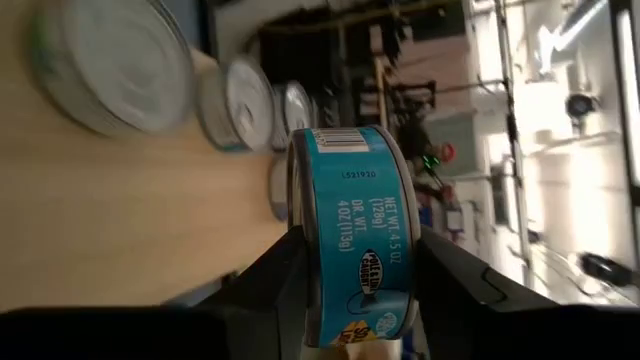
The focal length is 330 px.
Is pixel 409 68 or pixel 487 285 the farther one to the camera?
pixel 409 68

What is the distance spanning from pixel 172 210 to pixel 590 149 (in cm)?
398.9

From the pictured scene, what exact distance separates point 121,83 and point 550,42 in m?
4.14

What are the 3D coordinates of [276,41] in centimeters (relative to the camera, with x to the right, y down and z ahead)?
(-33.3, -101.1, 235.1)

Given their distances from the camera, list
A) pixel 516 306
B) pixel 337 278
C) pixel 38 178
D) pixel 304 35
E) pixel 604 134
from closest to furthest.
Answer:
1. pixel 516 306
2. pixel 337 278
3. pixel 38 178
4. pixel 304 35
5. pixel 604 134

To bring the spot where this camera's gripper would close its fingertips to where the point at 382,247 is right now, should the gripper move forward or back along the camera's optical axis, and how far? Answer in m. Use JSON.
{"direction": "back", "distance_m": 0.018}

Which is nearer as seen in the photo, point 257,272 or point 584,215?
point 257,272

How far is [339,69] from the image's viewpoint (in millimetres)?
2490

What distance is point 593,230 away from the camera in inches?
127.52

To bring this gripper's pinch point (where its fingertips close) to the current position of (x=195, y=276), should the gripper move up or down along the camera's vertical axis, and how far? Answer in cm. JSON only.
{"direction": "down", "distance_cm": 5.8}

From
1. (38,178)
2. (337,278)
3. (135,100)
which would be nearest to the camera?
(337,278)

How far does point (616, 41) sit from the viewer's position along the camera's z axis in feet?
8.88

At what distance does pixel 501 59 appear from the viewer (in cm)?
341.9

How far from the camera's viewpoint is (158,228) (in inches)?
9.00

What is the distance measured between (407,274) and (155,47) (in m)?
0.19

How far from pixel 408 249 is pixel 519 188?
4.33 meters

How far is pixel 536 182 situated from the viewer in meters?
3.67

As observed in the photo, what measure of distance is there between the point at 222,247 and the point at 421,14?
2.87m

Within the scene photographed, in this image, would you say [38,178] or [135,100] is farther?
[135,100]

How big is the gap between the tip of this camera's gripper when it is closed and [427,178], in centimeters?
336.4

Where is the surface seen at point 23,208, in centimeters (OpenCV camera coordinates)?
(-14.1, 1.3, 15.3)

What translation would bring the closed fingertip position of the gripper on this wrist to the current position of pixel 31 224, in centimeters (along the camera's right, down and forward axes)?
(-15.0, 0.2, 4.6)

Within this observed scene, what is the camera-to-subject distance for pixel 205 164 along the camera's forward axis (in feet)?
0.92

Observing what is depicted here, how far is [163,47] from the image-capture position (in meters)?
0.20

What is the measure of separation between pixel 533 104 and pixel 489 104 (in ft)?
1.47

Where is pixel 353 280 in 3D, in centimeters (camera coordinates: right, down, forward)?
(0.8, 2.7, 9.0)

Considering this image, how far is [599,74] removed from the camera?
9.634ft
